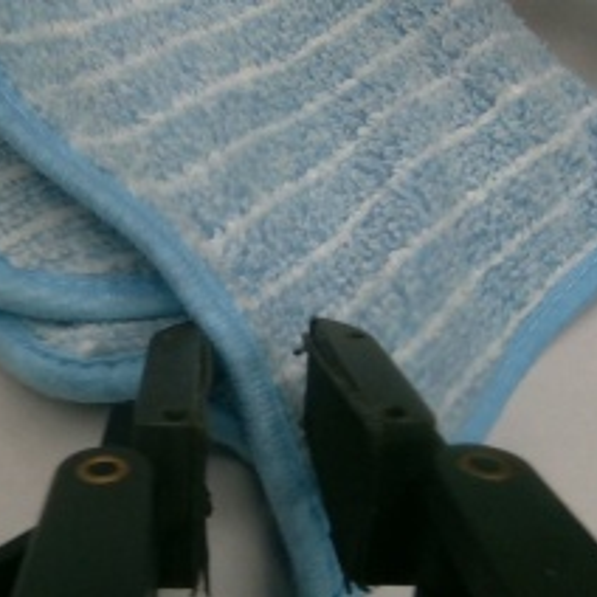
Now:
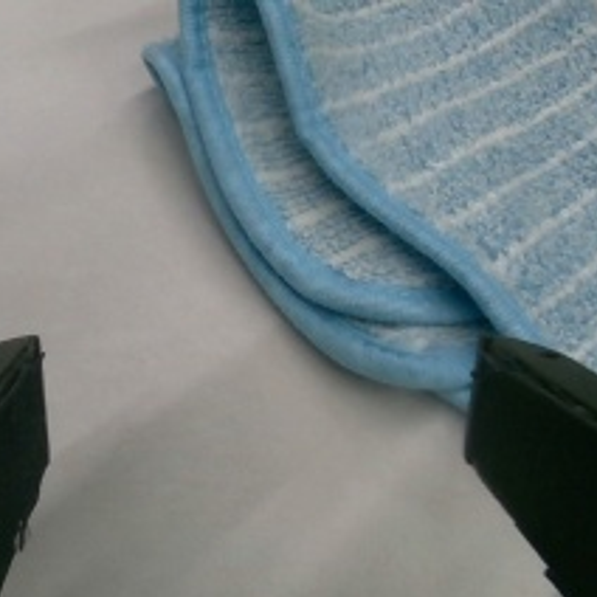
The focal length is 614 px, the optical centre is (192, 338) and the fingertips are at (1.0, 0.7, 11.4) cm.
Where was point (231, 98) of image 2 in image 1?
out of view
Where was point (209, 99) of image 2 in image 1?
out of view
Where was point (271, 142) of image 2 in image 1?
out of view
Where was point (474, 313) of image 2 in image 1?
[170, 303]
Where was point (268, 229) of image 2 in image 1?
out of view
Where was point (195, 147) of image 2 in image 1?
out of view
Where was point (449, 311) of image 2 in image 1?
[136, 302]
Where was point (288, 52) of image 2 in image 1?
out of view
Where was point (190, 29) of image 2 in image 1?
out of view
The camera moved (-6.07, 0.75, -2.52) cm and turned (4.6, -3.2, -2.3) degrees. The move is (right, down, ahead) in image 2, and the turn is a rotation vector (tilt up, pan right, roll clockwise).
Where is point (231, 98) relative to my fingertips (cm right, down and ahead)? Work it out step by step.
Same point in image 1: out of view, so can't triangulate
Depth by eye ≈ 15.7 cm
Right of the camera = (x - centre x) * depth / focal length = (231 - 192) * 15.7 / 614 = 1.0 cm
Down from the camera = (y - centre y) * depth / focal length = (98 - 338) * 15.7 / 614 = -6.1 cm
From the fingertips = (right, down, depth) - fingertips = (1.0, -6.1, 15.7) - (1.0, 0.7, 11.4) = (0.0, -6.8, 4.3) cm
Between the fingers? no
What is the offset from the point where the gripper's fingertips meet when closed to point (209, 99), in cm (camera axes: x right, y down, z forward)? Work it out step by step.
Same point in image 1: out of view, so can't triangulate
Depth by eye ≈ 15.4 cm
Right of the camera = (x - centre x) * depth / focal length = (209 - 192) * 15.4 / 614 = 0.4 cm
Down from the camera = (y - centre y) * depth / focal length = (99 - 338) * 15.4 / 614 = -6.0 cm
From the fingertips = (right, down, depth) - fingertips = (0.4, -6.0, 15.4) - (1.0, 0.7, 11.4) = (-0.6, -6.7, 4.0) cm
Between the fingers? no
